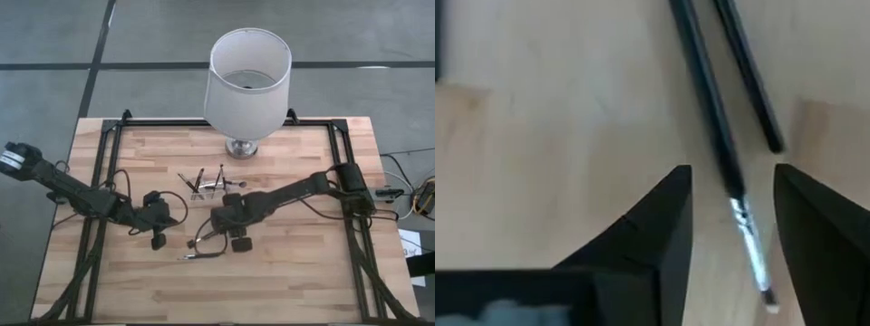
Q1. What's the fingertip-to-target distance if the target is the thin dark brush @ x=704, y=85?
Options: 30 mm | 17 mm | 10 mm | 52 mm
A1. 30 mm

